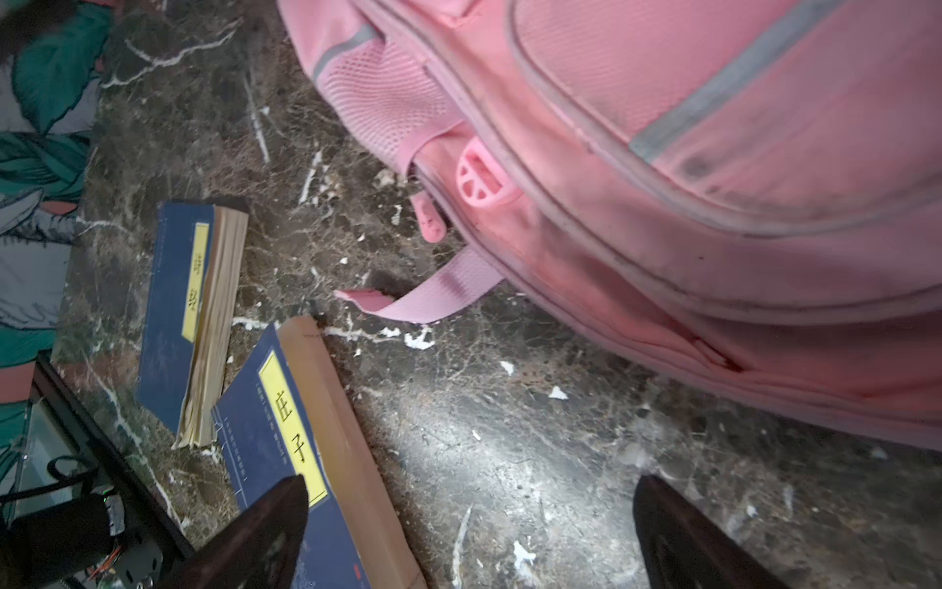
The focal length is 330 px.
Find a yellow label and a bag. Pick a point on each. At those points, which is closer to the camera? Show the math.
Yellow label: at (270, 373), depth ~ 22.4 cm
Bag: at (682, 162), depth ~ 9.9 cm
Depths: 9.9 < 22.4
Closer to the camera: bag
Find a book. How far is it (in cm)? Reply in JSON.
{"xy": [201, 231], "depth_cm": 27.5}
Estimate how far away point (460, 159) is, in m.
0.156
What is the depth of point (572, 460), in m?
0.161
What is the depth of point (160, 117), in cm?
34.9
